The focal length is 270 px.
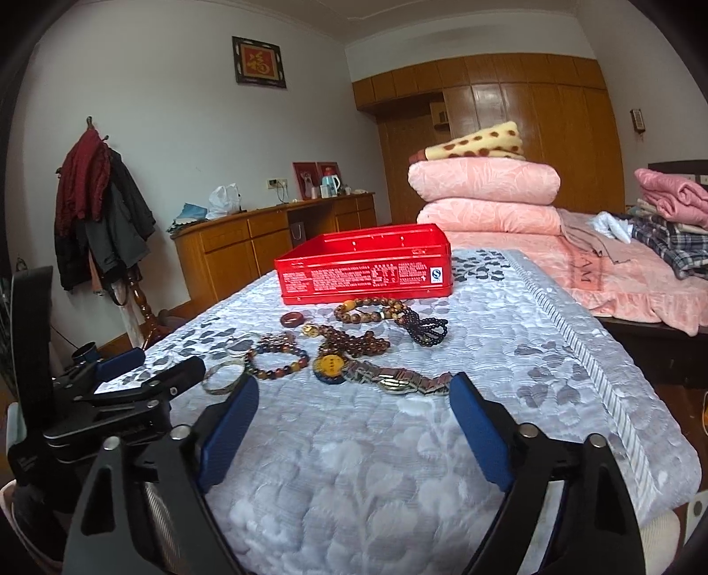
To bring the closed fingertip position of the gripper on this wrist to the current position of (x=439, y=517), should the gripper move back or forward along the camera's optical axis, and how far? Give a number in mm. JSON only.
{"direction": "back", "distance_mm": 37}

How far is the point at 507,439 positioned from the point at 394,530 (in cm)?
7.4

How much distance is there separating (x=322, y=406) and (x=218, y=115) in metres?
2.590

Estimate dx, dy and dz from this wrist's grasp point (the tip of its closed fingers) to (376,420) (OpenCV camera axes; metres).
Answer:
(0.013, 0.040, 0.035)

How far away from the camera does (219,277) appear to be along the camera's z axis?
1.595 metres

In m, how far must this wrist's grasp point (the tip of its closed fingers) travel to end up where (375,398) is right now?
0.067

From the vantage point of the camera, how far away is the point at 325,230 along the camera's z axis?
2.581 meters

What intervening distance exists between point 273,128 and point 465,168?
2.217 m

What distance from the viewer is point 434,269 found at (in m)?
0.330

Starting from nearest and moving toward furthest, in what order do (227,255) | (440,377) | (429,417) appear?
(429,417)
(440,377)
(227,255)

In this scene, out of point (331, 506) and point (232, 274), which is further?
point (232, 274)

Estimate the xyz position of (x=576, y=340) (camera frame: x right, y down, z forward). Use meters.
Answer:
(0.207, 0.037, 0.189)

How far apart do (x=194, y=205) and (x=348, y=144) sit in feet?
7.974

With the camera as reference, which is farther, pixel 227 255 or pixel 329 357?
pixel 227 255

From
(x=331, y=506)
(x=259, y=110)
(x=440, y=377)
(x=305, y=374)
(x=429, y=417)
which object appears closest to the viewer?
(x=331, y=506)

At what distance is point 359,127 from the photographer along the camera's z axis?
3462mm

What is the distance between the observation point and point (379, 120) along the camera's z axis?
376.4cm

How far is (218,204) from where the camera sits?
1624 mm

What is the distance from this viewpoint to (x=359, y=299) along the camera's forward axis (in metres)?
0.352

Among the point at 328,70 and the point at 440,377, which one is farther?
the point at 328,70

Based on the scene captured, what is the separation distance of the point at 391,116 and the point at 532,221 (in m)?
3.878

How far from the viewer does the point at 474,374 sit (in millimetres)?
188

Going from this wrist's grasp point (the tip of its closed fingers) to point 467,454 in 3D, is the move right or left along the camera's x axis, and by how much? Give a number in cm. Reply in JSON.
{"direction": "right", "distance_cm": 6.1}

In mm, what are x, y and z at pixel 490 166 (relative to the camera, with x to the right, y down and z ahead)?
(532, -529, 871)

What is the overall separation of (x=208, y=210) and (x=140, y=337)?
41.70 inches

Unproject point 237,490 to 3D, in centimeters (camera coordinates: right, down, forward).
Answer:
(-6.8, 10.9, 11.9)

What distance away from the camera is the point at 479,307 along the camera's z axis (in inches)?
11.57
